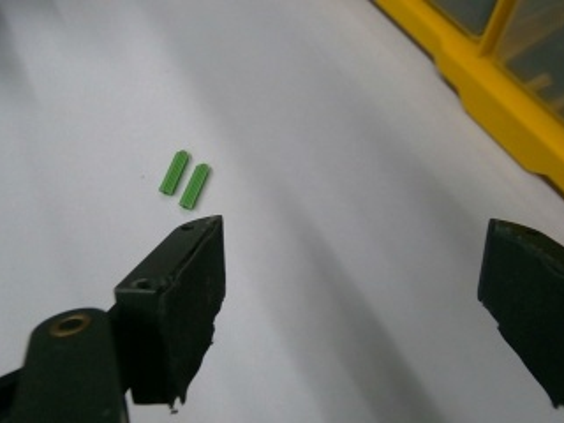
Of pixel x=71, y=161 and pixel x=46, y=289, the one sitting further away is pixel x=71, y=161.
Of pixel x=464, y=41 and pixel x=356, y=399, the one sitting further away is pixel x=464, y=41.
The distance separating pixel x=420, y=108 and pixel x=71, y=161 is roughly 195 mm.
